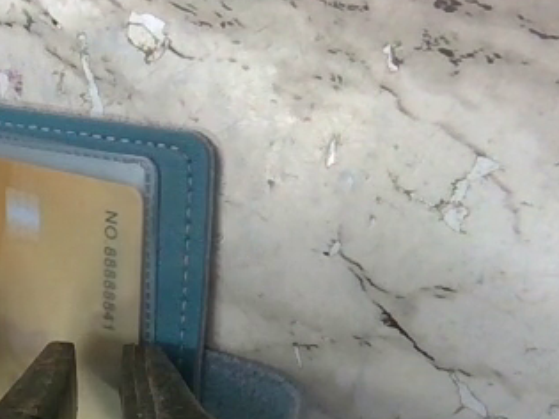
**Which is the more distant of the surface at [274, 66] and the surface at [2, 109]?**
the surface at [2, 109]

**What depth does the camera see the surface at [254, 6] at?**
approx. 12.5 cm

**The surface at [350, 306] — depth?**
approx. 13.2 cm

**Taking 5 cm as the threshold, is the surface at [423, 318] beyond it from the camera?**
yes

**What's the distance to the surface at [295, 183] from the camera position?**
approx. 13.0 cm

